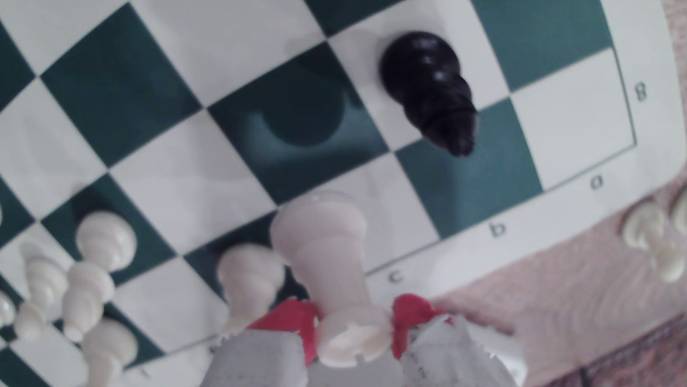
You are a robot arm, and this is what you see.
the surface at (245, 45) distance from viewpoint: 12.9 cm
the surface at (1, 293) / the surface at (29, 192) distance: 5.6 cm
the surface at (1, 293) depth: 16.8 cm
the surface at (18, 258) depth (from camera): 16.1 cm
the surface at (29, 192) depth estimate: 14.7 cm
3D dist the surface at (667, 127) to the surface at (260, 278): 14.1 cm
3D dist the surface at (18, 258) to the surface at (245, 45): 11.5 cm
the surface at (667, 127) range from camera: 14.9 cm
